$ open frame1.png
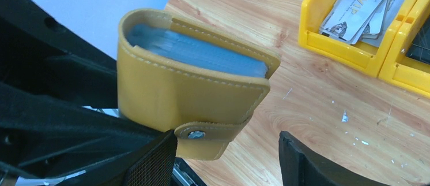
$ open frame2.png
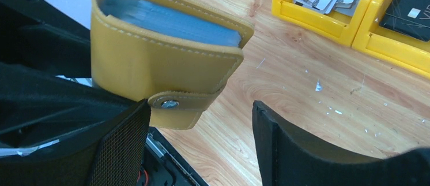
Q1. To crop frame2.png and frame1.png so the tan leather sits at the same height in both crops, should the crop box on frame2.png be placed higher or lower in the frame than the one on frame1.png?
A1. Higher

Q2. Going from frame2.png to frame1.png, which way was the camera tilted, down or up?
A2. Up

